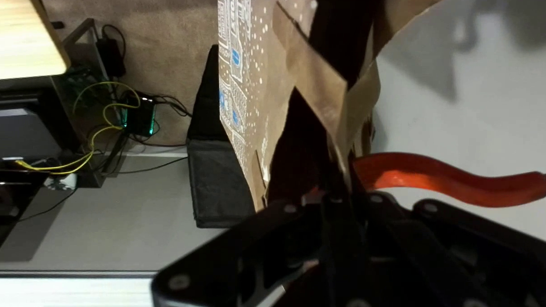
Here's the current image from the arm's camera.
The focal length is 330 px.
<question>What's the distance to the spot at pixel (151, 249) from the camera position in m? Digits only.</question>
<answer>1.53</answer>
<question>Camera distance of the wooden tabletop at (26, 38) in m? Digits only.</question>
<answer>0.51</answer>
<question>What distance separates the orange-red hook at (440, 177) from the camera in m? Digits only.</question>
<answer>0.19</answer>
